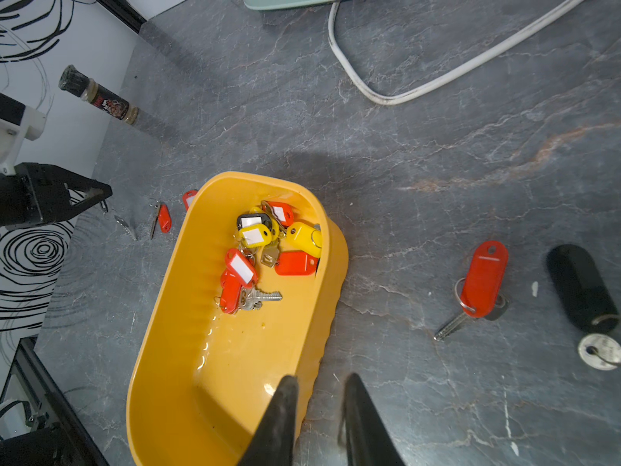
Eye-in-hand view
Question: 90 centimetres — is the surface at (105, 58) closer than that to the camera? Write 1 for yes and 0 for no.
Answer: 1

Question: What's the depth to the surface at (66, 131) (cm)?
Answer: approx. 57.9 centimetres

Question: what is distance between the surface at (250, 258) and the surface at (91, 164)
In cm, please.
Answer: approx. 57.4 centimetres

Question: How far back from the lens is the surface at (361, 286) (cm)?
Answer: approx. 22.0 centimetres

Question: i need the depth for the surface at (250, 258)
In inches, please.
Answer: approx. 11.1 inches

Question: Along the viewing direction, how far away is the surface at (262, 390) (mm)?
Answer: approx. 246 millimetres

